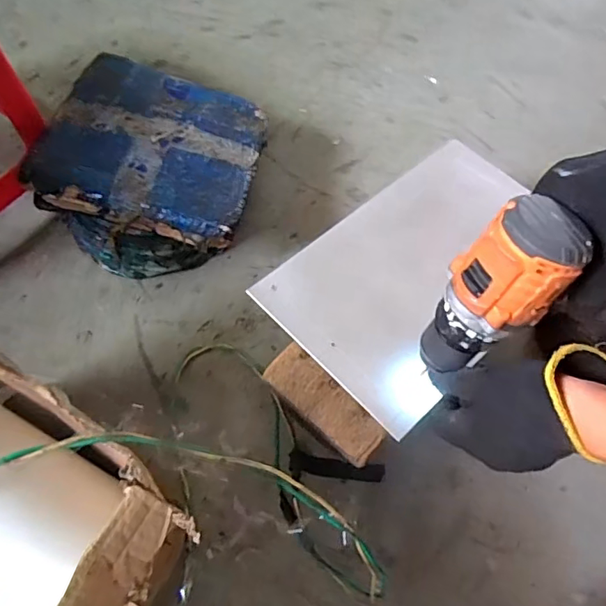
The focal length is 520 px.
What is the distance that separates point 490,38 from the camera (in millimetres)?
987

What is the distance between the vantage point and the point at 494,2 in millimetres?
1049

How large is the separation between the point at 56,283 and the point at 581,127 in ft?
2.739

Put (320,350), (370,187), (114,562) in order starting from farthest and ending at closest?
1. (370,187)
2. (320,350)
3. (114,562)

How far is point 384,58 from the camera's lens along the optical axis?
924mm

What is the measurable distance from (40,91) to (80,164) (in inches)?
13.66

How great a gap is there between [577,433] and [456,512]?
25.0cm

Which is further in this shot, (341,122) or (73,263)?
(341,122)

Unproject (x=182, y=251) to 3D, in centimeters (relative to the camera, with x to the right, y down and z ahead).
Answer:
(-14.6, -6.3, 63.2)

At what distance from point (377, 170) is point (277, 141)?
0.526ft

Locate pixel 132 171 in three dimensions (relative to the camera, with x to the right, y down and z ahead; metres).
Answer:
(-0.188, -0.145, 0.577)

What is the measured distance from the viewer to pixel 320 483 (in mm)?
555

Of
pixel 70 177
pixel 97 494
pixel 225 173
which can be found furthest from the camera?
pixel 225 173

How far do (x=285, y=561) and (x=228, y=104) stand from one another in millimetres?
541

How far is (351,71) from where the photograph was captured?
905 millimetres

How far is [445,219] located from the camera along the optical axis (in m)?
0.571

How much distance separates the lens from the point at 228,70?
2.926 feet

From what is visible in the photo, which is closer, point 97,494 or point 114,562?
point 114,562

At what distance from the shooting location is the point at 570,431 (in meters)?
0.346

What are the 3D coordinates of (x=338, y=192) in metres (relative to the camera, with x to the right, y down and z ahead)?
(0.052, -0.161, 0.763)

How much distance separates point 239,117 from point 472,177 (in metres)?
0.299

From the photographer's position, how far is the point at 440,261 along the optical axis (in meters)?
0.546

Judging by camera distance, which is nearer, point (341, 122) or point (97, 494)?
point (97, 494)
